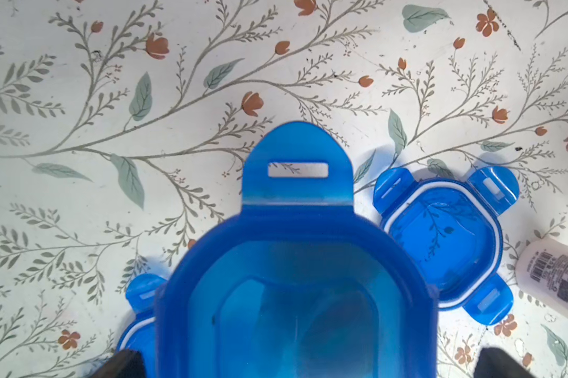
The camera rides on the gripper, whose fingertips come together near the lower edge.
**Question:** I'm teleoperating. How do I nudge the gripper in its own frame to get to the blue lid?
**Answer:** The fingertips need to go 0.6 cm left, 0.9 cm up and 1.7 cm forward.

